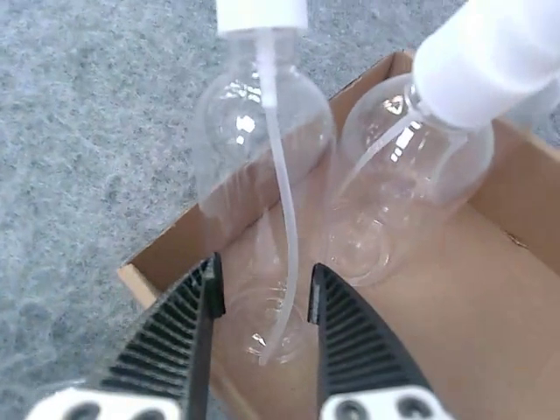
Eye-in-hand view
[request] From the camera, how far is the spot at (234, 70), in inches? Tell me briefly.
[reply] The z-distance from the camera to the spot at (234, 70) is 8.8 inches.
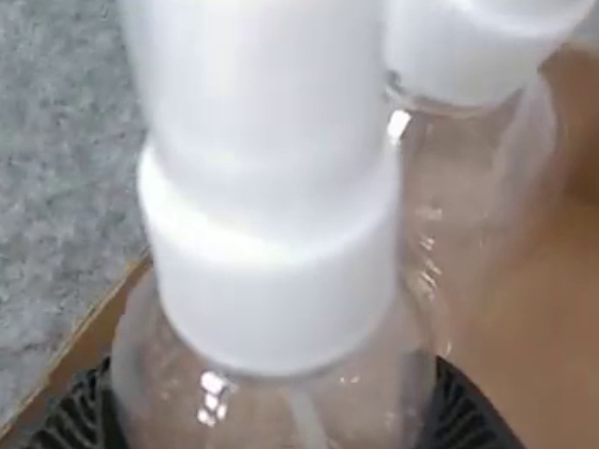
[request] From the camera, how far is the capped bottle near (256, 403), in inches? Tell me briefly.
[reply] The z-distance from the camera to the capped bottle near (256, 403) is 3.6 inches.
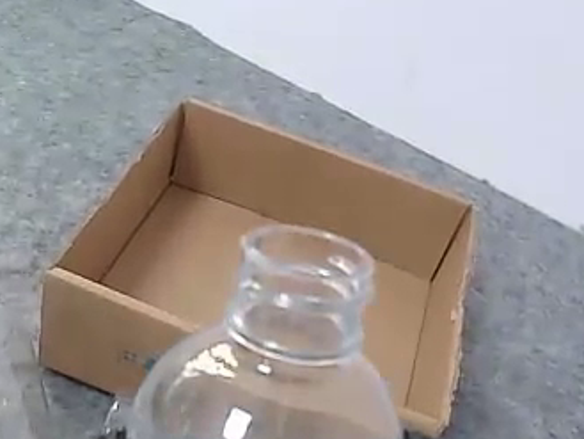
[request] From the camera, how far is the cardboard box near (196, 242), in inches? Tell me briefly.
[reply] The z-distance from the camera to the cardboard box near (196, 242) is 16.6 inches.
